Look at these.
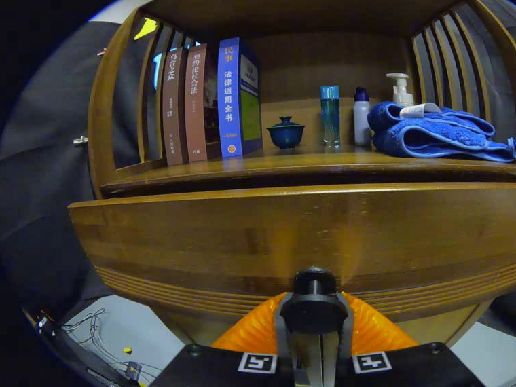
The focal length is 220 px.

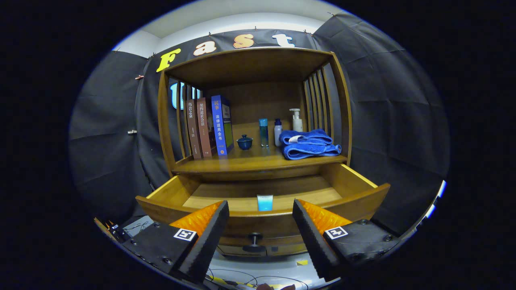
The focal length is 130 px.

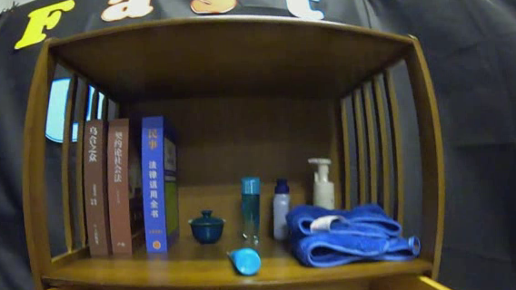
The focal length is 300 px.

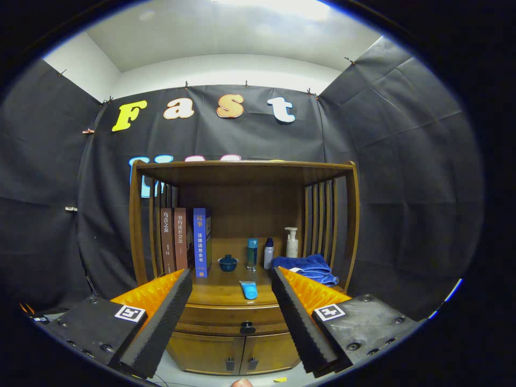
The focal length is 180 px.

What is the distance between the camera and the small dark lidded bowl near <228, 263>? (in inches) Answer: 22.4
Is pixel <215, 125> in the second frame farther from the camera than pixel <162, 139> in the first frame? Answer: Yes
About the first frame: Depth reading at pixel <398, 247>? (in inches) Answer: 4.6
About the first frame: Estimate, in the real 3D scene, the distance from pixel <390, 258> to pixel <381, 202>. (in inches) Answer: 1.9
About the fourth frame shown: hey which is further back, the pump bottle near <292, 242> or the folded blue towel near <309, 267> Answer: pump bottle
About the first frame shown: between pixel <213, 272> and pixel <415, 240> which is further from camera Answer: pixel <213, 272>
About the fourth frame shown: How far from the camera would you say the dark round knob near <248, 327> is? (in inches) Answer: 12.0
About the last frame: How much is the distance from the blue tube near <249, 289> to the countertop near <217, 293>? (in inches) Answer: 3.5
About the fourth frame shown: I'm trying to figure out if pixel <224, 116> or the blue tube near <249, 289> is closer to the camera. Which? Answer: blue tube near <249, 289>
